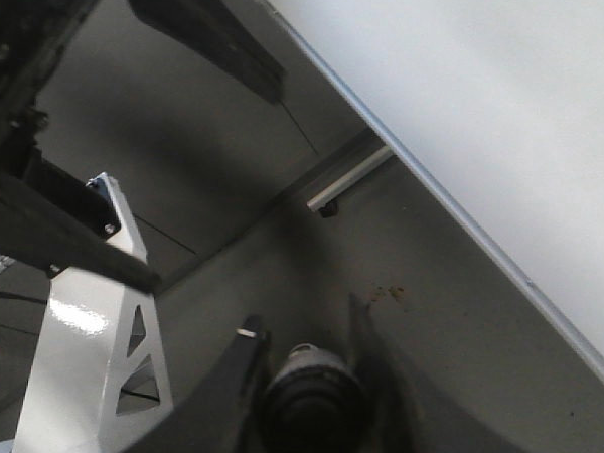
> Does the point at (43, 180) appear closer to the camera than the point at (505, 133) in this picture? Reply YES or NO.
NO
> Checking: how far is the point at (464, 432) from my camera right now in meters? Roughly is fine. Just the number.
0.07
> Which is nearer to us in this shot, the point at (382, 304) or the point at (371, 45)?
point at (371, 45)
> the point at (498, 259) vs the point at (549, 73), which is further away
point at (498, 259)
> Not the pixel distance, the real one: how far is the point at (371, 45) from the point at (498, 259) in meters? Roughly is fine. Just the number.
0.25
